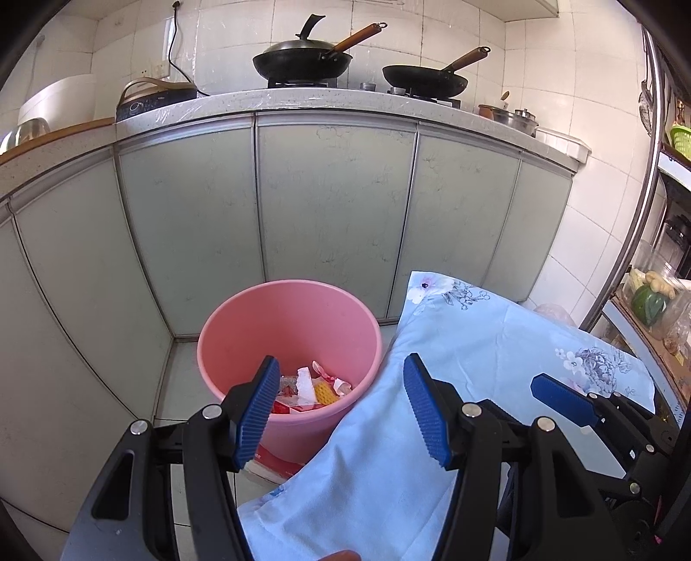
* **farther from lens, the blue cloth at (x=453, y=367) or point (x=506, y=176):** Point (x=506, y=176).
* **sensor-to-pink bucket at (x=289, y=319) distance:** 16.4 inches.
* **sensor-to-point (x=413, y=194) distance:** 26.7 inches.
* **straight-line distance the pink bucket at (x=289, y=319) to point (x=413, y=194):** 19.5 inches.
* **point (x=521, y=196) to point (x=214, y=174) depth separation:** 8.0 inches.
* **distance from camera to point (x=372, y=230):** 28.6 inches.
* **point-to-point distance point (x=448, y=295)–the blue cloth at (x=453, y=367):** 5.1 inches.
* **range to point (x=335, y=85):** 25.7 inches.
